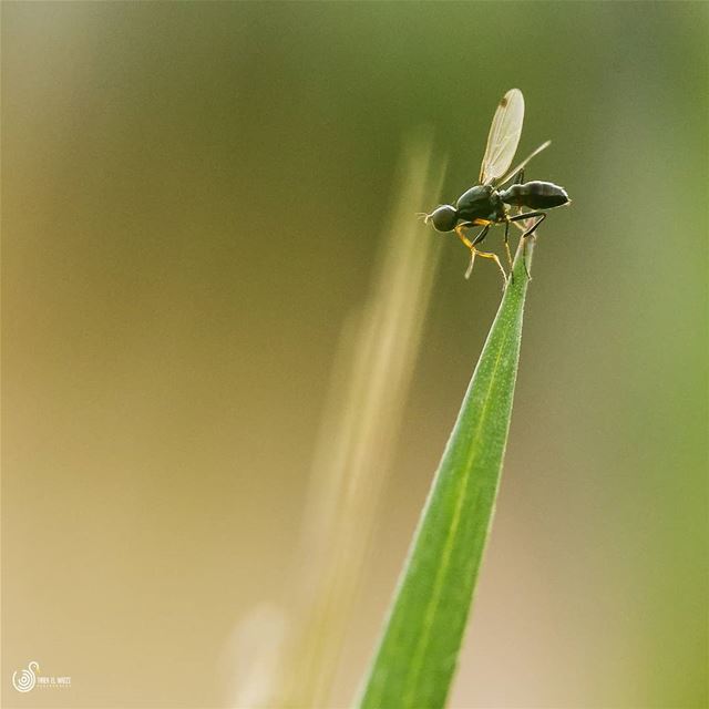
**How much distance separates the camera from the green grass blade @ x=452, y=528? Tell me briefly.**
Somewhere near 0.028 meters.

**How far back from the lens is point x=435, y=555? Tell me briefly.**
0.028 meters or so.

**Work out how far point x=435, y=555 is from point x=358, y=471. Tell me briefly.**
That's roughly 0.006 meters.

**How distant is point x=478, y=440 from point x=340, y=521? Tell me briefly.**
0.007 meters or so.

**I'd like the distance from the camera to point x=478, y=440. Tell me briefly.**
0.028 meters from the camera.

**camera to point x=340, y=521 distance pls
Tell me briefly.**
I'd say 0.033 meters.

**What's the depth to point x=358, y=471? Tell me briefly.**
About 0.033 meters from the camera.

